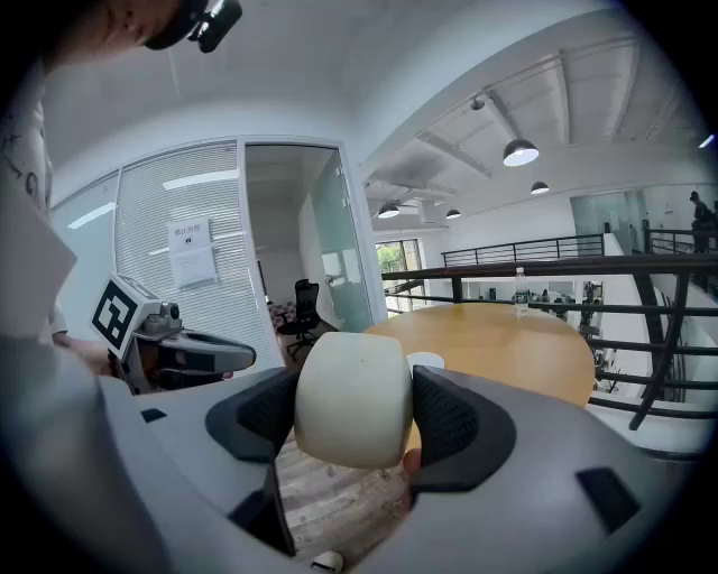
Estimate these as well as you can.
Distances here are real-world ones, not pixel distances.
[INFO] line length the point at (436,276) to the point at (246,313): 146 cm
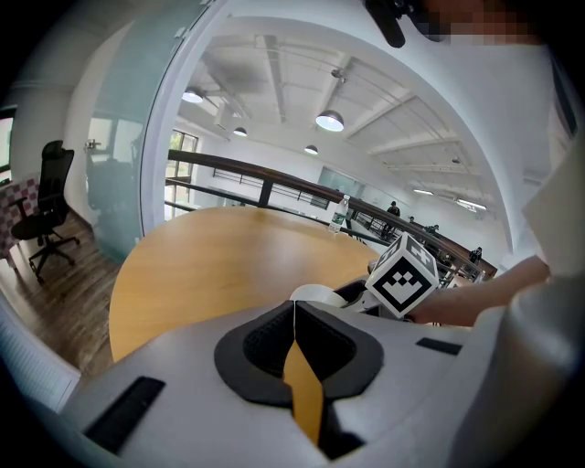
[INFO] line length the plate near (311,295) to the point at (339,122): 276 cm
